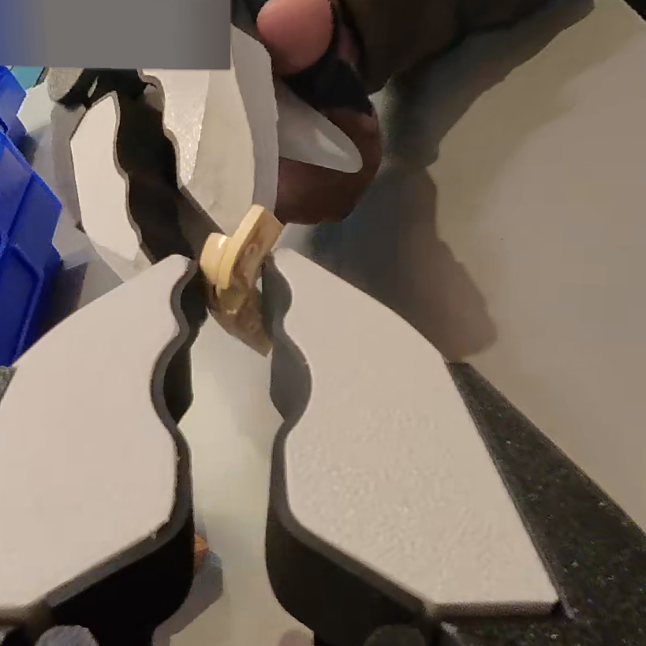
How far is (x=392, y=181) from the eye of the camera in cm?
29.2

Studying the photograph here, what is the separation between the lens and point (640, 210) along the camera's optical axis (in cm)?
23.2

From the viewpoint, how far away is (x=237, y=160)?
0.135m

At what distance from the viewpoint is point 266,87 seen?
14.6 centimetres

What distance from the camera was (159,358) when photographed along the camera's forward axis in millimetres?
93

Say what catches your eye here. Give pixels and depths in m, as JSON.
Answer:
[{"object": "grey desk", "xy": [627, 288], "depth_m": 0.214}]

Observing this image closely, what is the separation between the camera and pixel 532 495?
79 mm

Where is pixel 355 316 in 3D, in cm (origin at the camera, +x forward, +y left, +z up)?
(10.7, -0.4, 0.2)

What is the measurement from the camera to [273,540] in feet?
0.254

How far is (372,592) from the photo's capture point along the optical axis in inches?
2.65

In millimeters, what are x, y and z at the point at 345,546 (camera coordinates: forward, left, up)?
(70, -1, -24)
